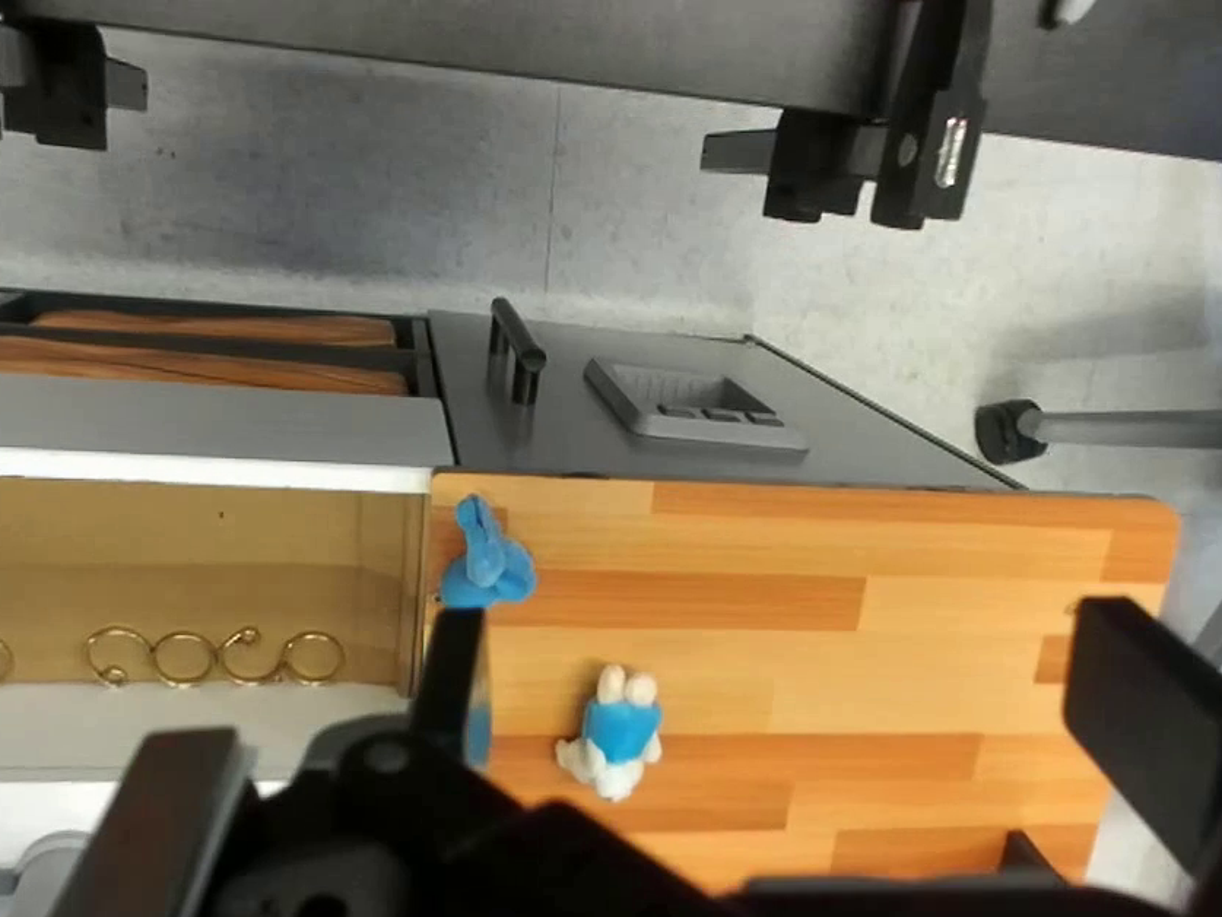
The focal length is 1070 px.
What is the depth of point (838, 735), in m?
0.594
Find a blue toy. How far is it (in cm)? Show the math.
Pixel: (488, 578)
Opposite edges: (488, 504), (488, 606)
Size in pixels = 606 - 504 = 102 px
Physical size ≈ 4.9 cm
Depth = focal length * physical size / size in pixels = 1070 * 4.9 / 102 = 51.4 cm
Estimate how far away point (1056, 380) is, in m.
1.122
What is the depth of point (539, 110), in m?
0.983
